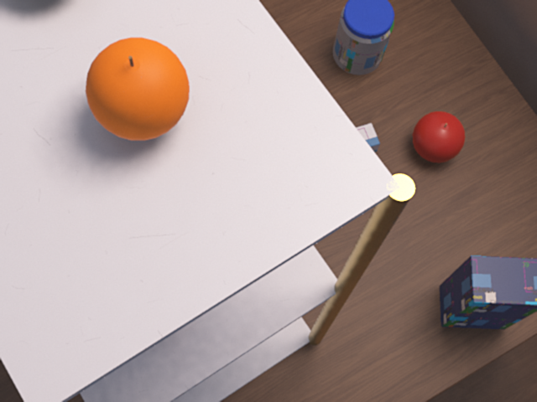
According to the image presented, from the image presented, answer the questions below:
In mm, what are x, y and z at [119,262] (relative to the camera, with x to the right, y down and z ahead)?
(-103, 43, 532)

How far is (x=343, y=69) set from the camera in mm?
1304

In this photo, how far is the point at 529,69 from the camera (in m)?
1.34

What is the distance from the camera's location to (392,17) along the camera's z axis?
47.49 inches

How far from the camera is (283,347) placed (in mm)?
1137

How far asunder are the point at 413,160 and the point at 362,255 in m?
0.59

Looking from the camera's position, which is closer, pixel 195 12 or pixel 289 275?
pixel 195 12

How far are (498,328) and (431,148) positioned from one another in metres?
0.29

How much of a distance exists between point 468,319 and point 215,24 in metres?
0.68

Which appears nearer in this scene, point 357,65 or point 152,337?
point 152,337

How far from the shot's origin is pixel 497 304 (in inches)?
39.92

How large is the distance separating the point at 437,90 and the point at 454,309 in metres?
0.40

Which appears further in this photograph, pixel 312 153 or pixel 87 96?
pixel 312 153

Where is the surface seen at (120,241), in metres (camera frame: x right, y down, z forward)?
(-0.104, 0.028, 0.537)

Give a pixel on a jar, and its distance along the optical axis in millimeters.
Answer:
[363, 35], 1198 millimeters

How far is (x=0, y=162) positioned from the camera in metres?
0.55

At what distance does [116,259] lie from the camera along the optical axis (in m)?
0.53

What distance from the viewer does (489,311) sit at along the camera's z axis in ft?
3.47
